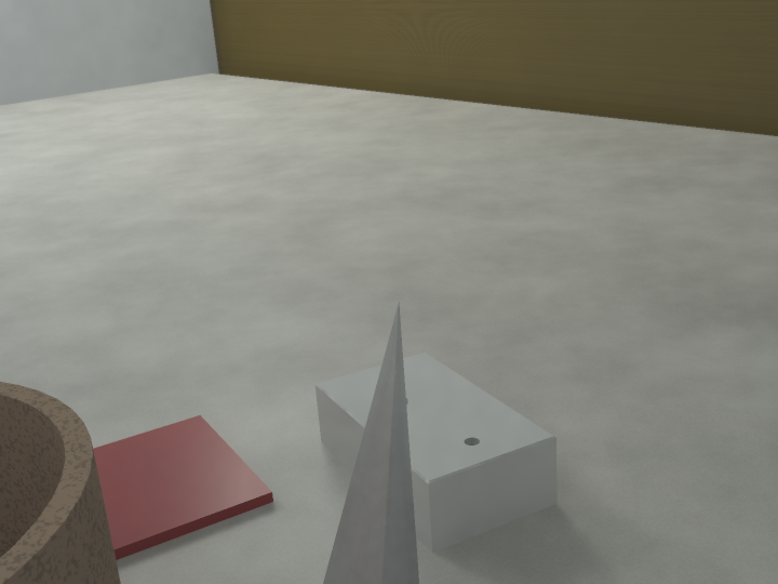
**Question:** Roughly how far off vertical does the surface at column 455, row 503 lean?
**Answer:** 0°.

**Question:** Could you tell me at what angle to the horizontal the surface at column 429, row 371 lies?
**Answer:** 0°.

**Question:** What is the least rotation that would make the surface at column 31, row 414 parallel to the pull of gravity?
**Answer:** 0°.

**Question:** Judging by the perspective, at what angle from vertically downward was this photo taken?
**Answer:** 70°.

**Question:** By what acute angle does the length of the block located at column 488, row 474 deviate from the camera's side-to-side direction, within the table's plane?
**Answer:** 62°.

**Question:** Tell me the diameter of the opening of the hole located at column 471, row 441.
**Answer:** 4 mm.

